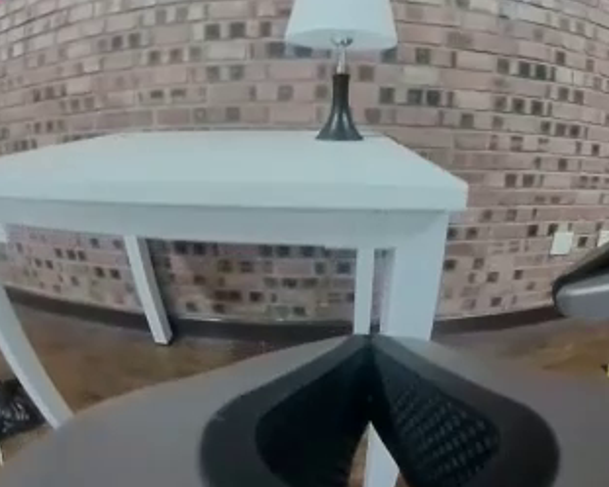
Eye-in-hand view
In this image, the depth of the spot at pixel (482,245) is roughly 90 centimetres.
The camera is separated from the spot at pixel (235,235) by 30 centimetres.
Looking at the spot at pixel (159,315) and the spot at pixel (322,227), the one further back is the spot at pixel (159,315).
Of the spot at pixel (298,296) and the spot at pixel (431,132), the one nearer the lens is the spot at pixel (431,132).
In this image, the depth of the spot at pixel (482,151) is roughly 77 centimetres.
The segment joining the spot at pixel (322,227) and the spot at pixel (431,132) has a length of 67 centimetres.
